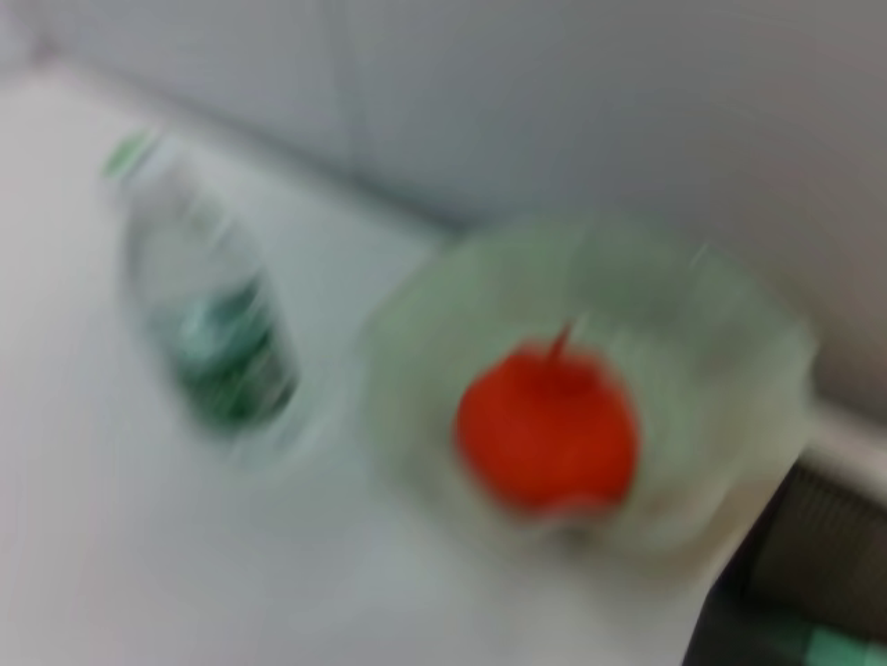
- open gripper how much for the orange at (550, 429), in inches?
- I'd say 3.0 inches.
- Estimate depth: the tabletop at (126, 557). (Unit: inches)
- Depth: 15.8 inches.
- When you look at this picture and think about how far things are from the camera, which would you say is nearer, the orange at (550, 429) or the pale green plate at (721, 348)?
- Looks like the orange.
